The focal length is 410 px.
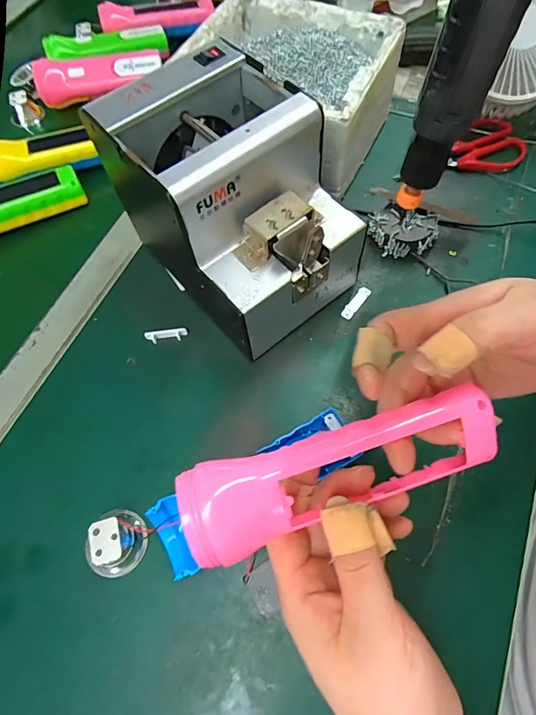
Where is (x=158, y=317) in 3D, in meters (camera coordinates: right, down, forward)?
(-0.102, -0.038, 0.385)

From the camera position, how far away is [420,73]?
1.661 feet

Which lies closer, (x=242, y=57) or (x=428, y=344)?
(x=428, y=344)

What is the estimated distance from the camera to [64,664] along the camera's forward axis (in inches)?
10.41

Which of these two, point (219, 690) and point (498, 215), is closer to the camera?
point (219, 690)

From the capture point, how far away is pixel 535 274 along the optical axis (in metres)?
0.424

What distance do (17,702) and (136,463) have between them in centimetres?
15.7

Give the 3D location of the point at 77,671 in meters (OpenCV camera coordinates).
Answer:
(-0.122, 0.201, 0.263)

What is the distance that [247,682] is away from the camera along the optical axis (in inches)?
10.26

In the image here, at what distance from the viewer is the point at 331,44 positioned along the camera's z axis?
1.273ft

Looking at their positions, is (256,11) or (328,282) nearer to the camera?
(328,282)

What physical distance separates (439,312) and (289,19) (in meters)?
0.399

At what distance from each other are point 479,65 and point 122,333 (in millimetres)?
321

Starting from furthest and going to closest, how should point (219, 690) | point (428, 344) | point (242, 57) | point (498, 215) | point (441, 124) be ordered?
point (498, 215), point (242, 57), point (219, 690), point (441, 124), point (428, 344)

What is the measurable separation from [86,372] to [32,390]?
46 mm

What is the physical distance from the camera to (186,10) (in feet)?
1.769

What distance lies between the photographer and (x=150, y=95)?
0.943 ft

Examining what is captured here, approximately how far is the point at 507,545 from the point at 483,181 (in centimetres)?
35.0

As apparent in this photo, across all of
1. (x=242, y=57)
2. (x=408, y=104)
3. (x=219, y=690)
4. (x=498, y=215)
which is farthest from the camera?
(x=408, y=104)

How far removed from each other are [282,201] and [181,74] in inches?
4.57

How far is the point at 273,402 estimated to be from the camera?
33.9 cm

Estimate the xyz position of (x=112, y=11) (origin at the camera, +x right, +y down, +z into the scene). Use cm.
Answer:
(-19.9, -44.4, 52.9)

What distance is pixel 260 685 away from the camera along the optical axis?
0.851ft
